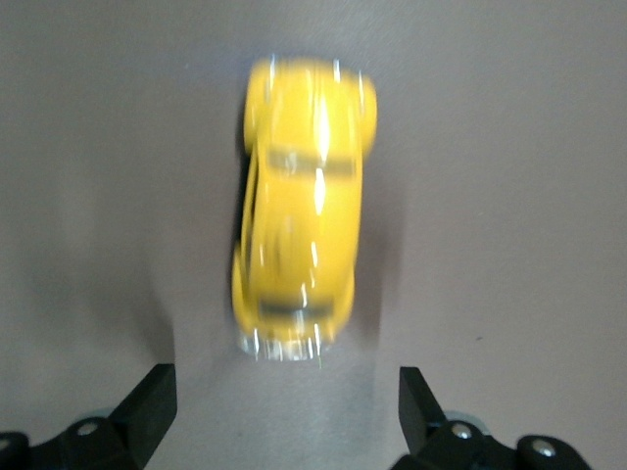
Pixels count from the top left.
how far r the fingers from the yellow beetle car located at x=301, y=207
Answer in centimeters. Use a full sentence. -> The gap between the jaw tips and the yellow beetle car located at x=301, y=207 is about 8.0 cm.
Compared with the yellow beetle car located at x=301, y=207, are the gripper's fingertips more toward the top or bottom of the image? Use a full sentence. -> The gripper's fingertips are closer to the bottom edge than the yellow beetle car located at x=301, y=207.
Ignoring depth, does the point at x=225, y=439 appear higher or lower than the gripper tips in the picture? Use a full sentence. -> The point at x=225, y=439 is lower in the picture.
